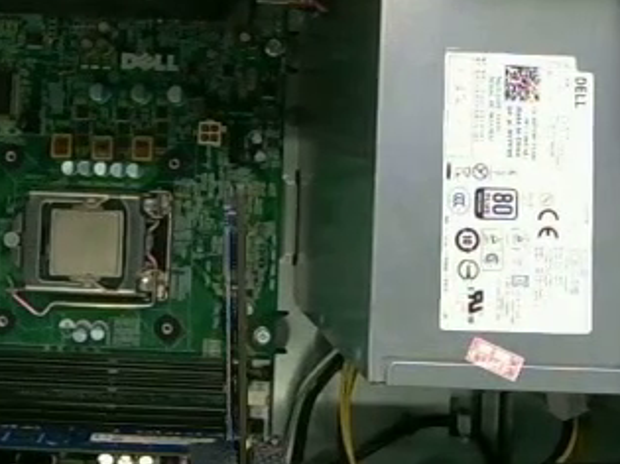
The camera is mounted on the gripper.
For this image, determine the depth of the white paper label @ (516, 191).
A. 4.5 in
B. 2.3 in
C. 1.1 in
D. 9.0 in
D. 9.0 in
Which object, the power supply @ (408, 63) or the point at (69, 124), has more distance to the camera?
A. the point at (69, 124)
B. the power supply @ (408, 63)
A. the point at (69, 124)
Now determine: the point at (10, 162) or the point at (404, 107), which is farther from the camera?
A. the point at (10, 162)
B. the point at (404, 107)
A. the point at (10, 162)
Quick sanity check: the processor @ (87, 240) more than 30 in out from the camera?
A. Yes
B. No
B. No
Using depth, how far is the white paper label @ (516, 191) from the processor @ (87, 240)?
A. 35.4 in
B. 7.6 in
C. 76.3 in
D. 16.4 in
B. 7.6 in
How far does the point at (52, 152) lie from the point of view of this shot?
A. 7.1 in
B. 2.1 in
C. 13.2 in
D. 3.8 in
C. 13.2 in
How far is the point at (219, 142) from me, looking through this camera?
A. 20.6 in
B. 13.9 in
B. 13.9 in
